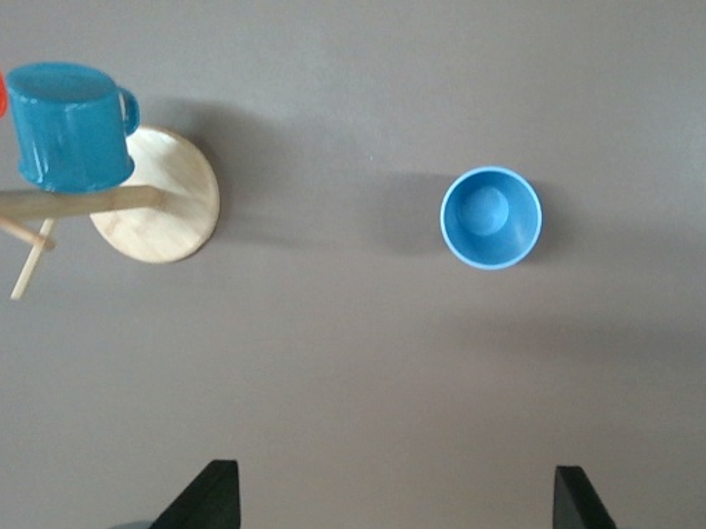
Wider than 4 centimetres? I mean the light-blue cup at 75,118.
A. No B. Yes
B
what depth is the light-blue cup at 75,118 at
A. 36 centimetres B. 66 centimetres C. 20 centimetres
A
